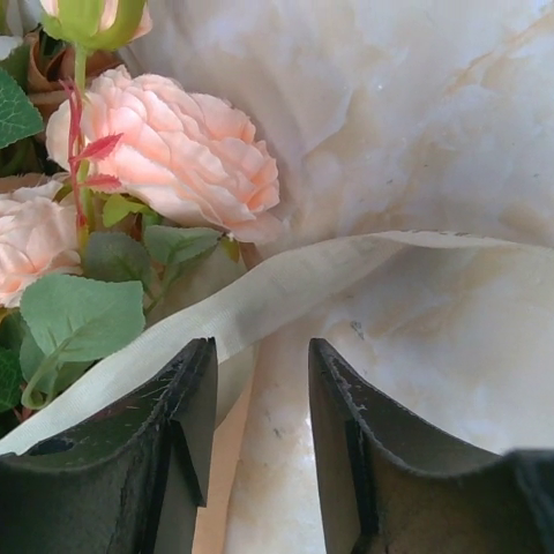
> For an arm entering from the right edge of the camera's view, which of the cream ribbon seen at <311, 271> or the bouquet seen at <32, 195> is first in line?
The cream ribbon
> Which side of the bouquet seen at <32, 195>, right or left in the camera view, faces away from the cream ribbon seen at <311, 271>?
Left
